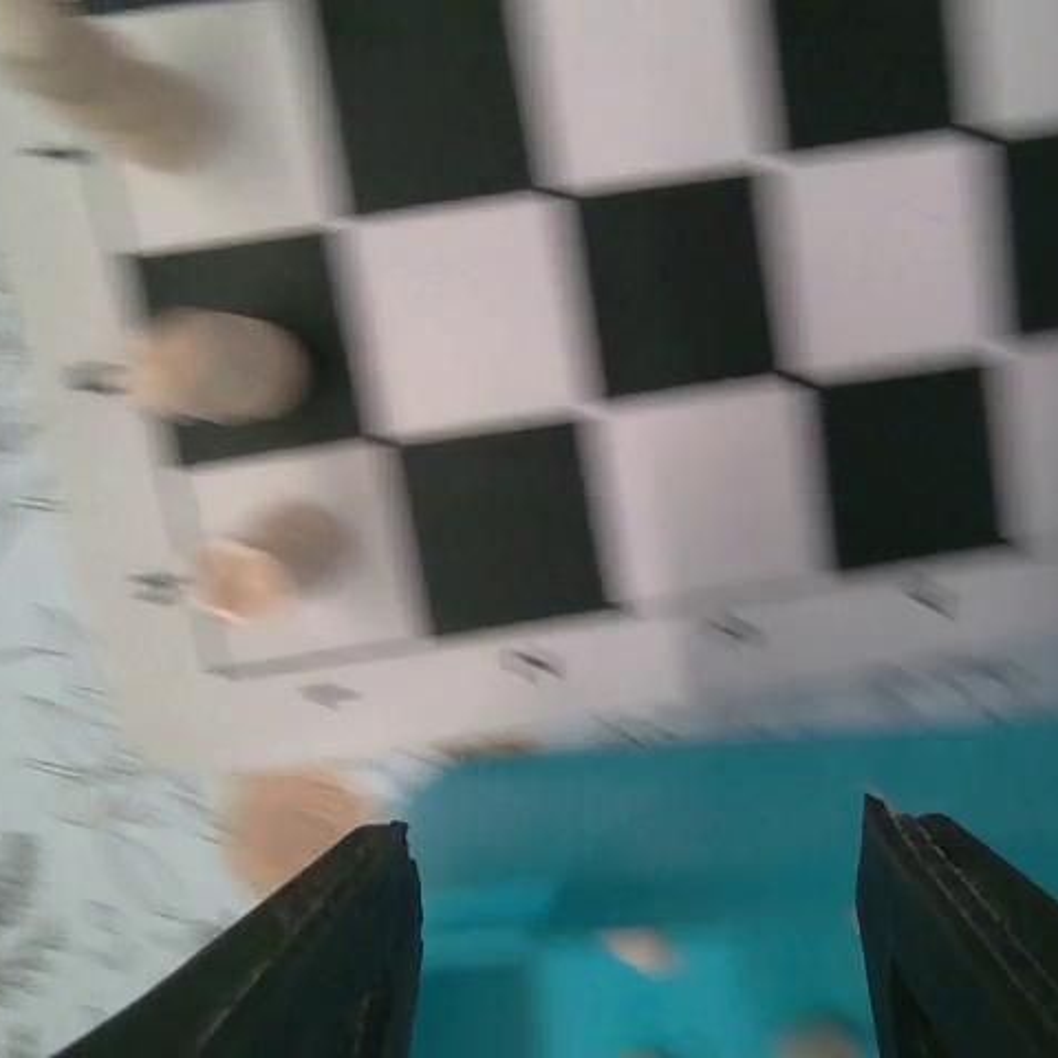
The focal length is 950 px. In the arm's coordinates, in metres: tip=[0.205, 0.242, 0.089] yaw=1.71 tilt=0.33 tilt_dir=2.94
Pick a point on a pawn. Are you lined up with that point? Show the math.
Pawn: pixel (219, 364)
Going straight down, the gripper lands at: (618, 666)
Offset right in the image ~ -0.056 m
Offset up in the image ~ 0.053 m
Image right, in the arm's axes = (cos(yaw), sin(yaw)) = (cos(1.71), sin(1.71)) = (-0.139, 0.990)
Image up, in the arm's axes = (-sin(yaw), cos(yaw)) = (-0.990, -0.139)
Move = offset right * image right + offset up * image up = -0.056 * (-0.139, 0.990) + 0.053 * (-0.990, -0.139) = (-0.045, -0.063) m
Goal = tip + move = (0.205, 0.242) + (-0.045, -0.063) = (0.160, 0.179) m
Length of the move = sqrt((-0.045)**2 + (-0.063)**2) = 0.077 m
Lined up (within 0.02 m)? 0.077 >= 0.02, so no
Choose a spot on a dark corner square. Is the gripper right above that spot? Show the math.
Dark corner square: pixel (497, 483)
Going straight down, the gripper lands at: (618, 666)
Offset right in the image ~ -0.020 m
Offset up in the image ~ 0.034 m
Image right, in the arm's axes = (cos(yaw), sin(yaw)) = (cos(1.71), sin(1.71)) = (-0.139, 0.990)
Image up, in the arm's axes = (-sin(yaw), cos(yaw)) = (-0.990, -0.139)
Move = offset right * image right + offset up * image up = -0.020 * (-0.139, 0.990) + 0.034 * (-0.990, -0.139) = (-0.031, -0.025) m
Goal = tip + move = (0.205, 0.242) + (-0.031, -0.025) = (0.174, 0.217) m
Length of the move = sqrt((-0.031)**2 + (-0.025)**2) = 0.040 m
Lined up (within 0.02 m)? 0.040 >= 0.02, so no
